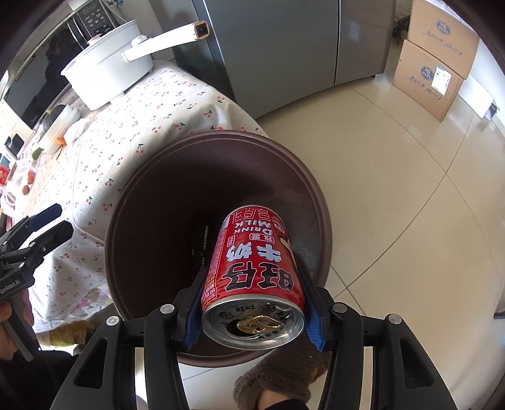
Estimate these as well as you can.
> Say the depth of the red milk drink can. Measure in metres. Reply in plain English.
About 0.076m from the camera.
> Does the red milk drink can stretch wider than 0.02m? Answer yes or no.
yes
